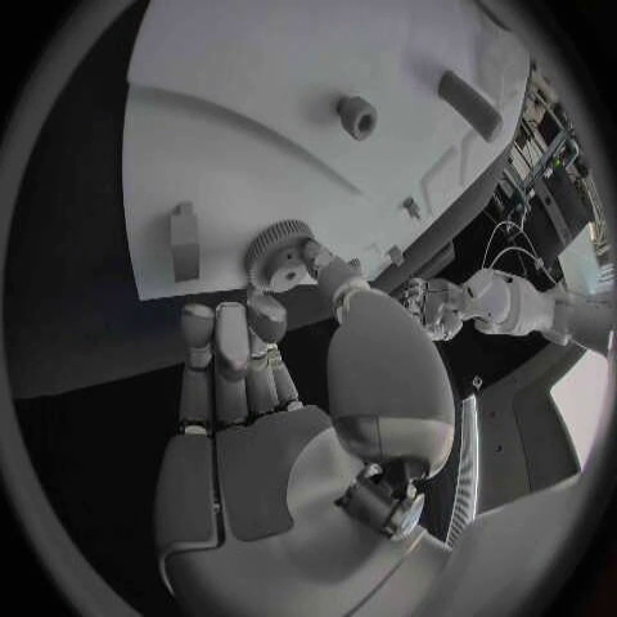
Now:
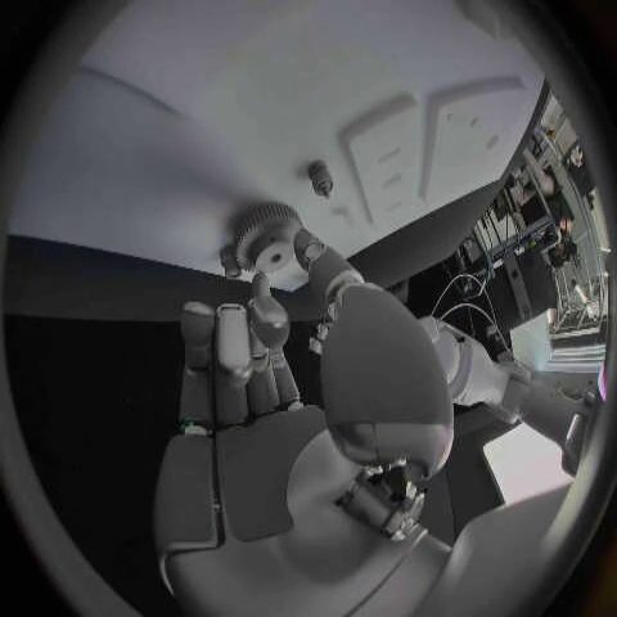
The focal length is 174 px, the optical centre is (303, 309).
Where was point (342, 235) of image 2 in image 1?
[412, 229]
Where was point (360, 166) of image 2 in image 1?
[429, 190]
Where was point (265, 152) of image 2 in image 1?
[385, 200]
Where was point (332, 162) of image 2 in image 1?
[414, 193]
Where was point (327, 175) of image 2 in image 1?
[415, 204]
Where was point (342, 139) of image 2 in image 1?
[420, 180]
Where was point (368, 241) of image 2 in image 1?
[427, 225]
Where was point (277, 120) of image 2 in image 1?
[394, 184]
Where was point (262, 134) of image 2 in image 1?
[387, 192]
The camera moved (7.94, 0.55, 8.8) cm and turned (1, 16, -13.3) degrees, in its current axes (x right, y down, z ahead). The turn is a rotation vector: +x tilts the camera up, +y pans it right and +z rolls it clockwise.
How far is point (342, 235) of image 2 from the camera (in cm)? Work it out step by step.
In image 1: (412, 229)
Lens distortion: too large to triangulate
Depth ≈ 20.2 cm
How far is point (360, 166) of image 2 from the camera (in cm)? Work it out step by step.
In image 1: (429, 190)
Lens distortion: too large to triangulate
Depth ≈ 10.5 cm
